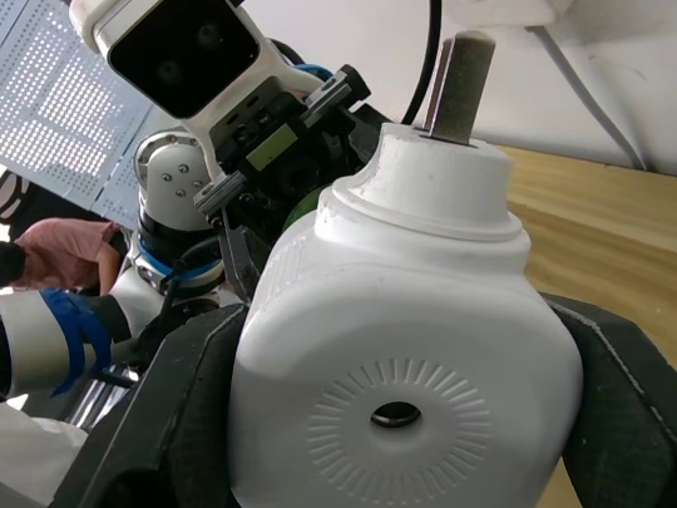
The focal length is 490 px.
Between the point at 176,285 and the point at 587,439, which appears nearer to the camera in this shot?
the point at 587,439

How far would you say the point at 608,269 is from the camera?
368mm

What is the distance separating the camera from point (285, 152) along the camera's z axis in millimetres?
183

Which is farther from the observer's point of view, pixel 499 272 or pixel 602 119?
pixel 602 119

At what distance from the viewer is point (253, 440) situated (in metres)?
0.08

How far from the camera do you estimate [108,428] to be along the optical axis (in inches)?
2.46

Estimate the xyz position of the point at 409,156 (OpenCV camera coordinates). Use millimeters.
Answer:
(11, -15, 77)

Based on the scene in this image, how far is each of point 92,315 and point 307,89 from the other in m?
0.23

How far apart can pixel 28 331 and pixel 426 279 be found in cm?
30.8

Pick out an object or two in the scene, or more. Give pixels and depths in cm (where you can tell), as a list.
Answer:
- heater [398,403]: 8.1 cm
- person [34,245]

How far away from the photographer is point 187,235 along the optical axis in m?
0.32

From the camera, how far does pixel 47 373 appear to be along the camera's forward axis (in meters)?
0.30

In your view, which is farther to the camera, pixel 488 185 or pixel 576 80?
pixel 576 80

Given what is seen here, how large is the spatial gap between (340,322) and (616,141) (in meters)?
0.40

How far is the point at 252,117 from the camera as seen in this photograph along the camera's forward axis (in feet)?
0.60

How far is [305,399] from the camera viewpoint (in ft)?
0.25

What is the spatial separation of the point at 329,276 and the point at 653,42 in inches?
11.56

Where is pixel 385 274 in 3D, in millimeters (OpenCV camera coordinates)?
(7, 3, 72)
